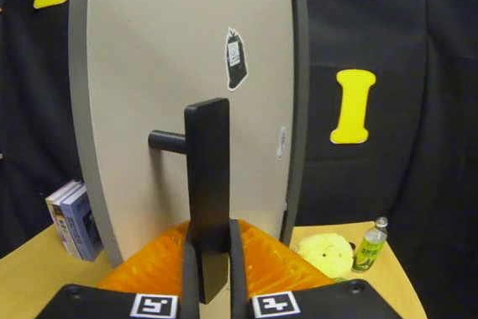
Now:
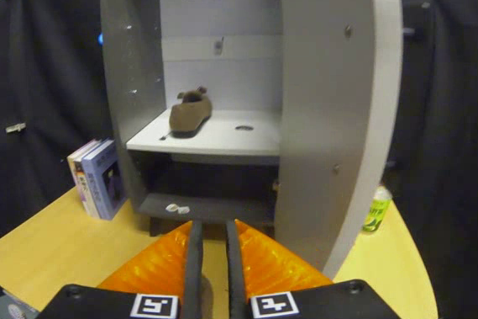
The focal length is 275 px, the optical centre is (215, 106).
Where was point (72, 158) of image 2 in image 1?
[51, 201]
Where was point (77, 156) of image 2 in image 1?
[56, 198]
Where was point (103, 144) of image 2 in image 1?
[82, 188]
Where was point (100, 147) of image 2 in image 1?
[78, 191]
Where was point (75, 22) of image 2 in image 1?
[54, 51]
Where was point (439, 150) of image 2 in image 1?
[431, 183]
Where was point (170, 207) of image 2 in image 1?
hidden
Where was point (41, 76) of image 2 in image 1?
[19, 106]
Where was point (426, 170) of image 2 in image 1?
[417, 203]
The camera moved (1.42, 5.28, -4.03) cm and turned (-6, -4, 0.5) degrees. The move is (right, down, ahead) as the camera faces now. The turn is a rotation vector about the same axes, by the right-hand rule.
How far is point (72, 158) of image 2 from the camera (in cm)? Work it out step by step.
Match in image 1: (51, 201)
Lens distortion: too large to triangulate
Depth by eye ≈ 64.9 cm
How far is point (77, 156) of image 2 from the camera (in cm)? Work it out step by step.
Match in image 1: (56, 198)
Lens distortion: too large to triangulate
Depth by eye ≈ 65.4 cm
